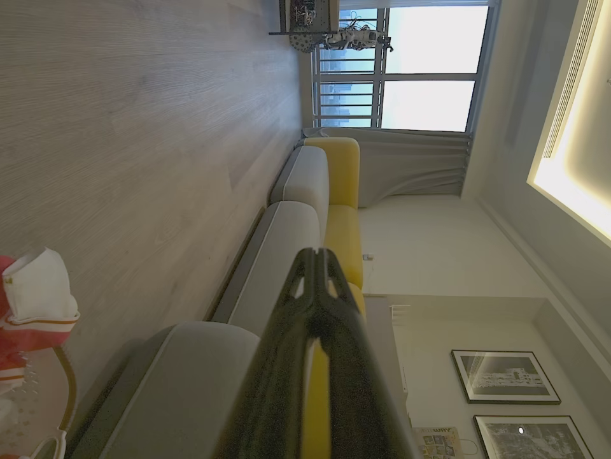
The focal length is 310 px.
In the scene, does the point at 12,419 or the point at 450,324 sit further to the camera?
the point at 450,324

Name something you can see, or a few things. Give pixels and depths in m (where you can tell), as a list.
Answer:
- tall window (421, 70)
- grey curtain (408, 166): 3.681 m

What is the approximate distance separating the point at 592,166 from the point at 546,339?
1.576 m

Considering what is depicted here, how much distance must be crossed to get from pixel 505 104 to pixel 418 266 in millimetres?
2217

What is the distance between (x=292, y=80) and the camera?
9.413 feet

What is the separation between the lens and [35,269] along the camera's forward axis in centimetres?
35.5

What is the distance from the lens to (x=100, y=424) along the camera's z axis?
0.560 meters

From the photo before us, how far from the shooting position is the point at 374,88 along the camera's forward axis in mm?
3570

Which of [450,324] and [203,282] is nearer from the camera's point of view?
[203,282]

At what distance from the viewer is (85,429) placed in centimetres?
60.1

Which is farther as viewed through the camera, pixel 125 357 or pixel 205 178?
pixel 205 178

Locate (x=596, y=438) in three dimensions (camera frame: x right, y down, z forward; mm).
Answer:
(1809, 1312, 1758)

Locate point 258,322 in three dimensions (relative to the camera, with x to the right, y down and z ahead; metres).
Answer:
(-0.158, 0.308, 1.053)

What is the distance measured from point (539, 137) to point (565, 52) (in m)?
0.764

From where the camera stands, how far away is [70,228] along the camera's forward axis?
58.6cm

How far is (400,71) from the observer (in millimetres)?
3458

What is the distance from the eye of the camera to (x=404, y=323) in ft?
8.446

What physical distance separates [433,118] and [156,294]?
374.0cm
